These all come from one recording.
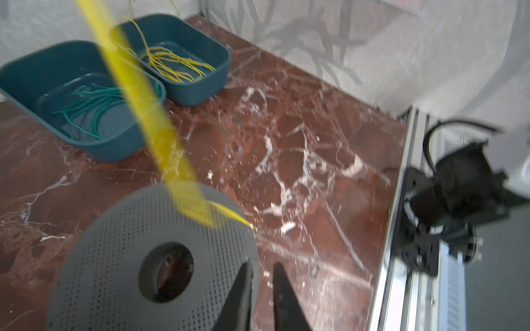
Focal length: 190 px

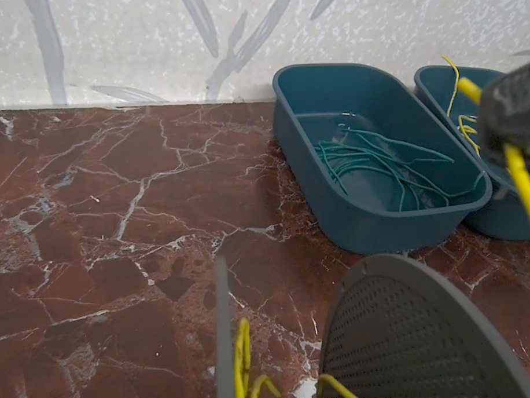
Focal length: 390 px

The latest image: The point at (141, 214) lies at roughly 37 centimeters from the camera.
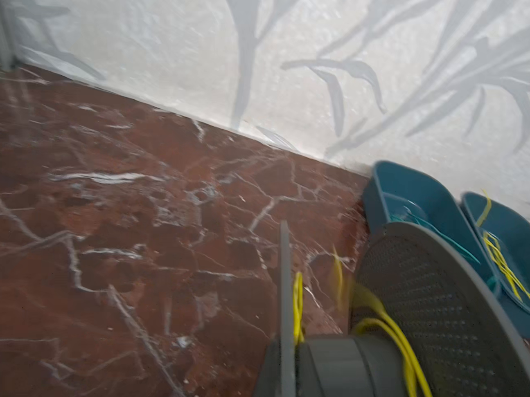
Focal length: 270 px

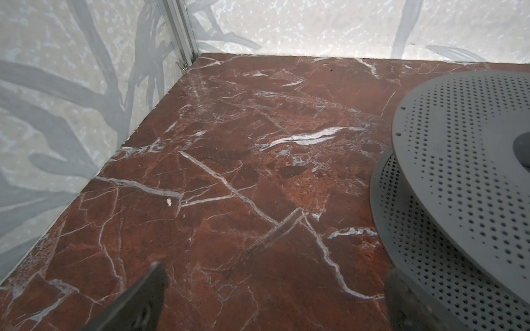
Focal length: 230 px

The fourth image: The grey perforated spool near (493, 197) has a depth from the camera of 12 centimeters.
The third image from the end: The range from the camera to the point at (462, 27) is 63 centimeters.
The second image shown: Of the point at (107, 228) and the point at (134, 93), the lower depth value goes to the point at (107, 228).
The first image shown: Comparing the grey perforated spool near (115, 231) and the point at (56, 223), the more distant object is the point at (56, 223).
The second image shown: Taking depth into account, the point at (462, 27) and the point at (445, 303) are 63 centimeters apart.
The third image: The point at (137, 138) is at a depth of 45 centimeters.
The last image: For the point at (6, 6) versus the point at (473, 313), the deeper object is the point at (6, 6).
